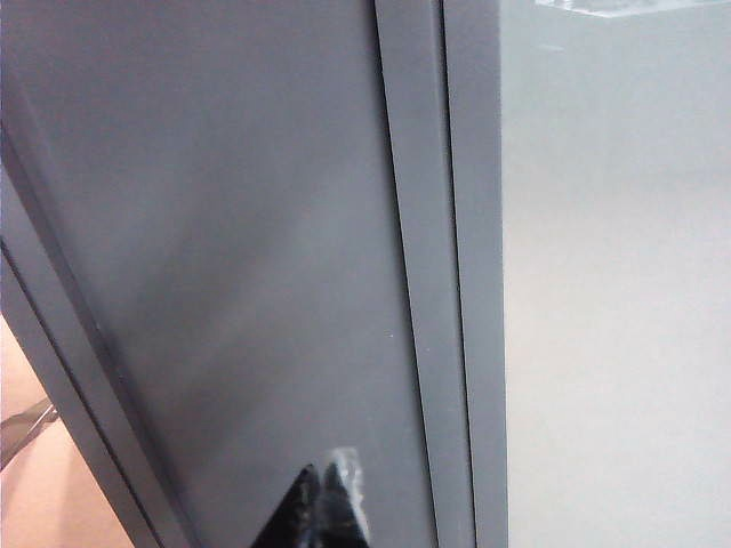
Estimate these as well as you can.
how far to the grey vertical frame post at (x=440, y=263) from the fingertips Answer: 214 mm.
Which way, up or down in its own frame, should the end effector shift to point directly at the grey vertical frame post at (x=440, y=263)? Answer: Down.
